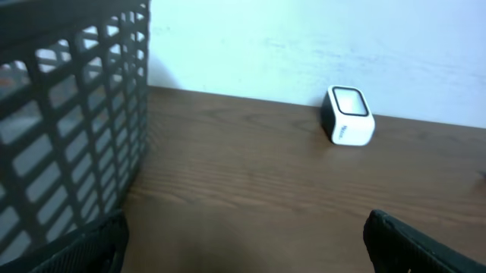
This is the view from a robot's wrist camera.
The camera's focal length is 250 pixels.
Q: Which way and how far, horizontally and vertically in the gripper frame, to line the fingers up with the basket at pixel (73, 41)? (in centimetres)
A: Left: 11.0 centimetres, up: 5.8 centimetres
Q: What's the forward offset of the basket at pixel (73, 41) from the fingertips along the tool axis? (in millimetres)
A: 97 millimetres
